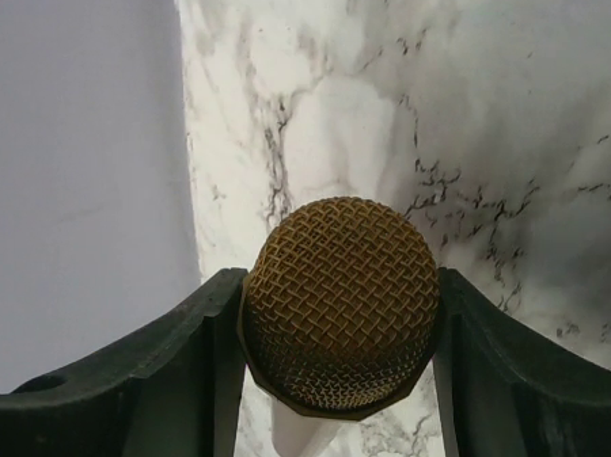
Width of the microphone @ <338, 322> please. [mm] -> 46 mm
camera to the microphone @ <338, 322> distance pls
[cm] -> 11.6 cm
